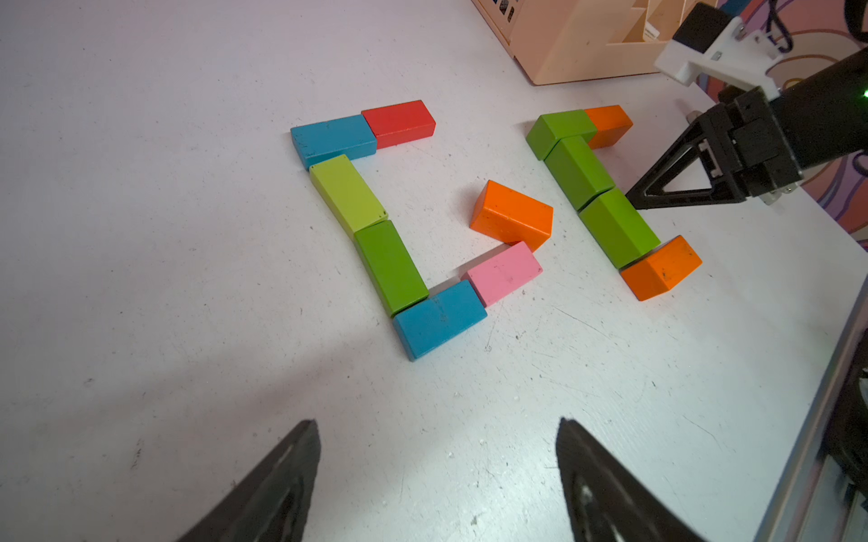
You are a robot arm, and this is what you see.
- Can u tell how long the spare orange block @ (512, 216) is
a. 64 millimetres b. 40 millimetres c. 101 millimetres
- a. 64 millimetres
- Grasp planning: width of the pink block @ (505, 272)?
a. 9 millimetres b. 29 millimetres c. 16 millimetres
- b. 29 millimetres
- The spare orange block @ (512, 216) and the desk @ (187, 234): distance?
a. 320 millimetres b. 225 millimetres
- b. 225 millimetres
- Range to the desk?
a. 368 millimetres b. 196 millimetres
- b. 196 millimetres
